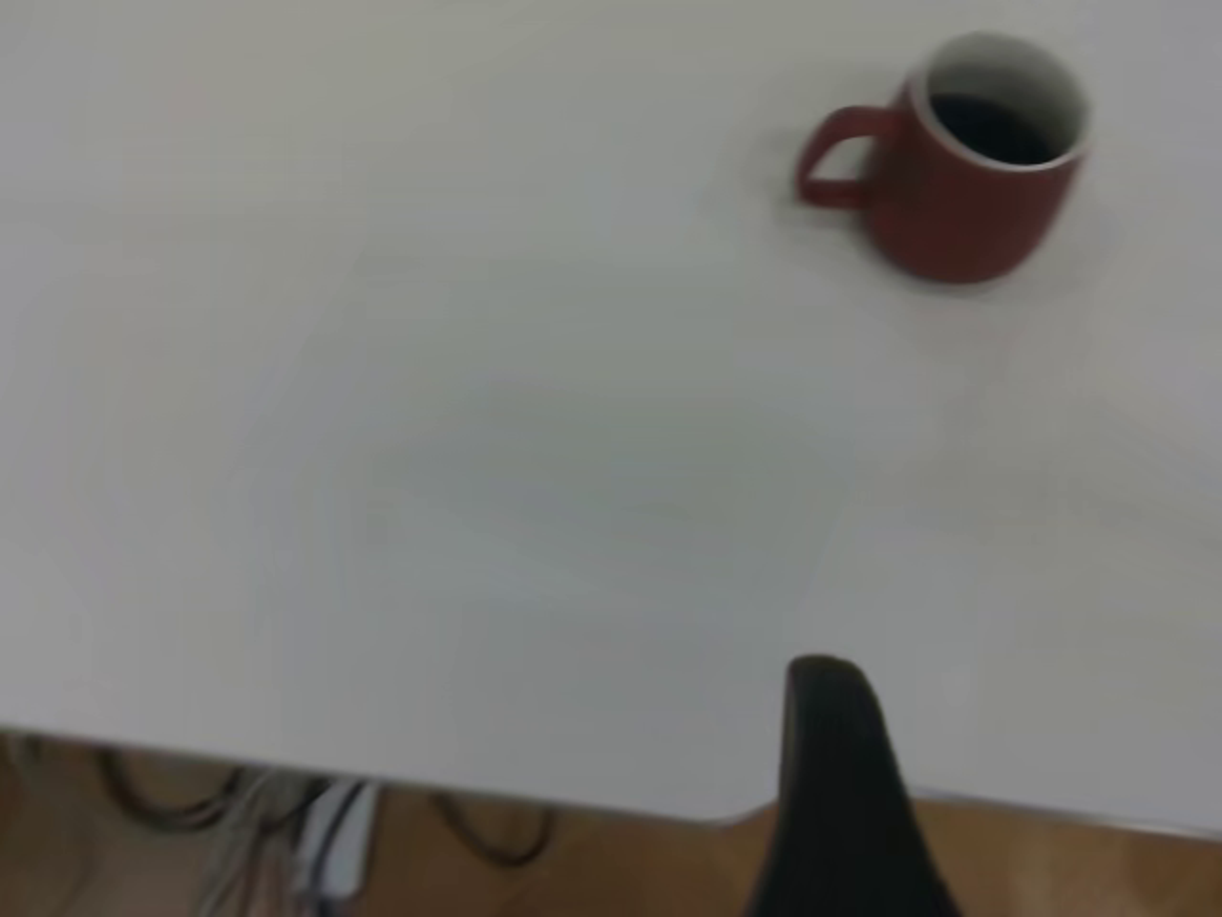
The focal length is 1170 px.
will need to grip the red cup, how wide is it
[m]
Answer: Roughly 0.089 m.
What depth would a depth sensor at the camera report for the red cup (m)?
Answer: Roughly 0.496 m.
